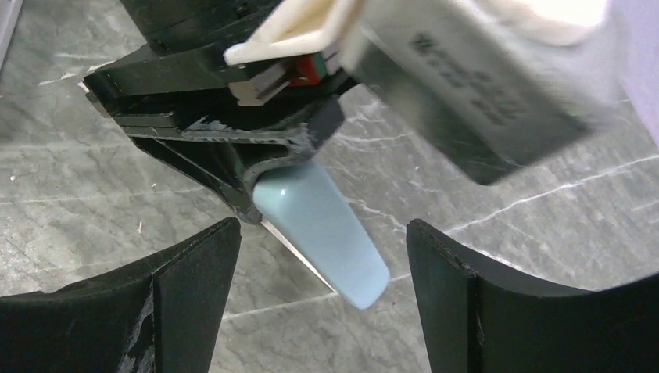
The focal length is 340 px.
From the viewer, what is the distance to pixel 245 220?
0.193 m

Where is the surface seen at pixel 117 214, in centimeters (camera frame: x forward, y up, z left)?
(18.5, -1.5, 11.5)

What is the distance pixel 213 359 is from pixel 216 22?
17.1 cm

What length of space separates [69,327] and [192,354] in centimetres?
5.4

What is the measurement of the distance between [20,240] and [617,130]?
487 millimetres

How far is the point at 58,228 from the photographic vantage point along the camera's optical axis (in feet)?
0.577

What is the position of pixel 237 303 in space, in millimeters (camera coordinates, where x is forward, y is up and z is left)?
(196, -67, 53)

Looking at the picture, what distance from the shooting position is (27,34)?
188 mm

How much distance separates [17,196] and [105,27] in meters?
0.106

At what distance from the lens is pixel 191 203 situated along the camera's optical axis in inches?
7.80

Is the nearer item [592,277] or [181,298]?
[181,298]

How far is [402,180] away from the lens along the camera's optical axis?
0.246 m

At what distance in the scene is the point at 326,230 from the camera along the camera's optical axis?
0.139 metres

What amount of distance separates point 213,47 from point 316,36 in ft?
0.095

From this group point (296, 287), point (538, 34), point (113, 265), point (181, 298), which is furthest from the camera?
point (296, 287)

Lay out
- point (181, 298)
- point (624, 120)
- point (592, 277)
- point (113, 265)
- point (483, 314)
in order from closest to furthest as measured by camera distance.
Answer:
point (483, 314) → point (181, 298) → point (113, 265) → point (592, 277) → point (624, 120)

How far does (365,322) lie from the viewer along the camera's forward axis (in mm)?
217

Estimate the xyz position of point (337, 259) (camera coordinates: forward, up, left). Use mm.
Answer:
(150, -32, -4)

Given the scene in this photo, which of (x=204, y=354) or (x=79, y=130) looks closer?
(x=204, y=354)

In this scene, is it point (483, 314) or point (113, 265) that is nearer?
point (483, 314)

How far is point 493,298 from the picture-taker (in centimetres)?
6.7

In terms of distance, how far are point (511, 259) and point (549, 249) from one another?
43mm

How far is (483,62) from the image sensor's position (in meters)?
0.048
